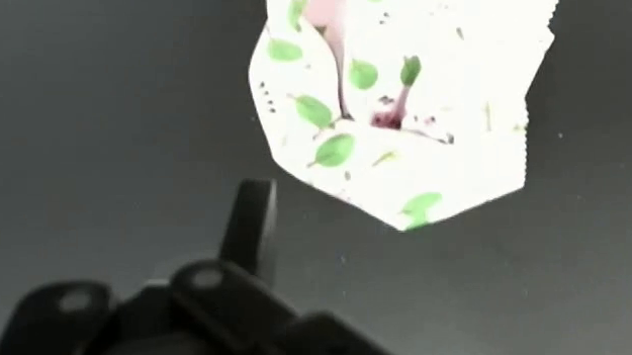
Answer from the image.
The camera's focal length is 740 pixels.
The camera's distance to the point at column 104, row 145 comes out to 34.0 cm.
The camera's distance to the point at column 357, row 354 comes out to 9.3 cm.
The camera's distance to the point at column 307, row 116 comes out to 29.8 cm.
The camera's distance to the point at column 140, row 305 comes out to 11.9 cm.
